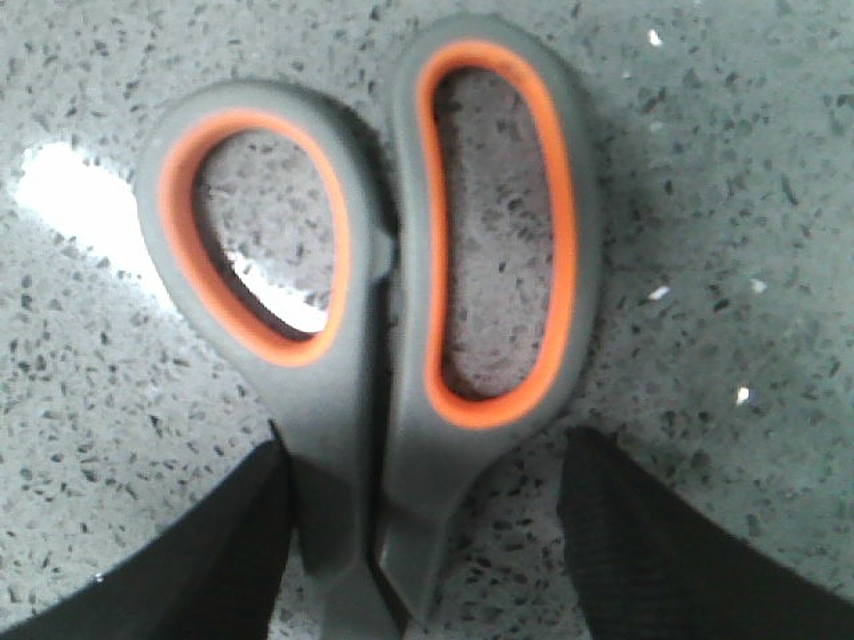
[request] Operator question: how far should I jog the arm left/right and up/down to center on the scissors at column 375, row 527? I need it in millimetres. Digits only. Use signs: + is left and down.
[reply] 11, 8
